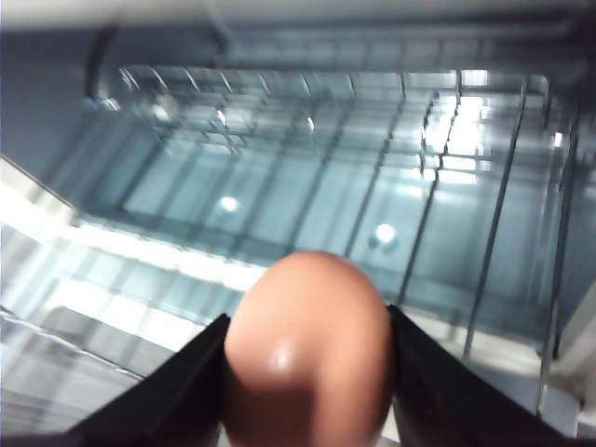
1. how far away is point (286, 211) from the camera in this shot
Roughly 260 millimeters
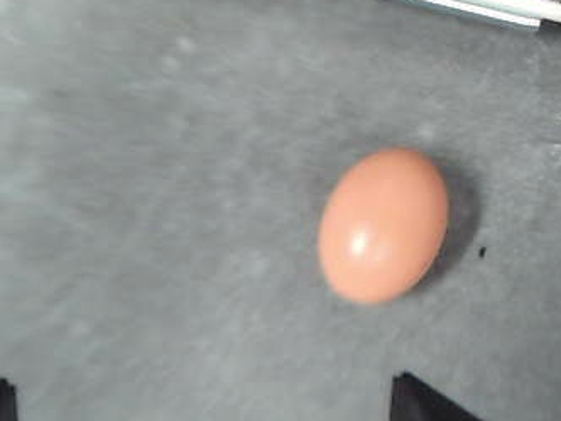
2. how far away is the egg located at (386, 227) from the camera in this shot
Roughly 269 millimeters
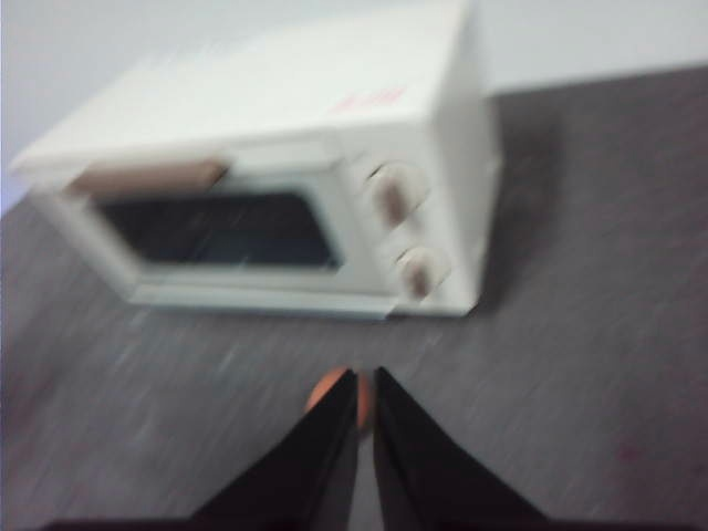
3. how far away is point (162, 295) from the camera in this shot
Roughly 525 millimeters
